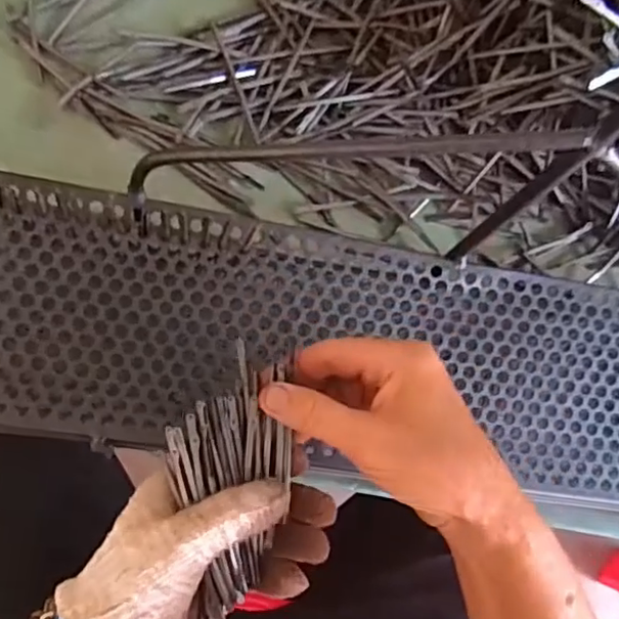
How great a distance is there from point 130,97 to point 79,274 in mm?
181

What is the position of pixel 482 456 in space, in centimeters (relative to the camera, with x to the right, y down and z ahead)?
(7.7, 6.9, 28.0)

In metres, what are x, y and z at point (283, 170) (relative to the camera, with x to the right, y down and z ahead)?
(-0.021, -0.099, 0.500)

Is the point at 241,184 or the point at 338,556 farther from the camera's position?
the point at 338,556

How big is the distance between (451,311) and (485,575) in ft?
0.577

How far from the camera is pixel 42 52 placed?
1.563 feet

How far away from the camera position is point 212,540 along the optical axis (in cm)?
27.3

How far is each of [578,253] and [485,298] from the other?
0.569 ft

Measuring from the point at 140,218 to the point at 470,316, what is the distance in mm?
215

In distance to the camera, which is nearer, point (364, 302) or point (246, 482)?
point (246, 482)

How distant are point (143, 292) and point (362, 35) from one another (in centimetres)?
27.6

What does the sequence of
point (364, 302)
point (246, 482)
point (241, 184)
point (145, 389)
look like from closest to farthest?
point (246, 482) < point (145, 389) < point (364, 302) < point (241, 184)

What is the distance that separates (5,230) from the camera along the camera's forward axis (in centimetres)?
35.6

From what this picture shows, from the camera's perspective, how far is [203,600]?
0.297 metres

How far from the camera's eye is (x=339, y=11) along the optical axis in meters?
0.539

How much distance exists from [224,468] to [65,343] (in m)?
0.121

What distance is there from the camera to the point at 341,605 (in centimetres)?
61.2

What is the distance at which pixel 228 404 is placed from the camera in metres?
0.315

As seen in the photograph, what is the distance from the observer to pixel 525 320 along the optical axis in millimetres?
426

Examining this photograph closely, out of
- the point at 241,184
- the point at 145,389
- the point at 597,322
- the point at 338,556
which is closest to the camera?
the point at 145,389

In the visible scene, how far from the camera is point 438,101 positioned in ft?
1.718

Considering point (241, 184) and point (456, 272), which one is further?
point (241, 184)

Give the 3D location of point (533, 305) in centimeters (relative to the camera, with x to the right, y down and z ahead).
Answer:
(14.6, 0.2, 42.9)
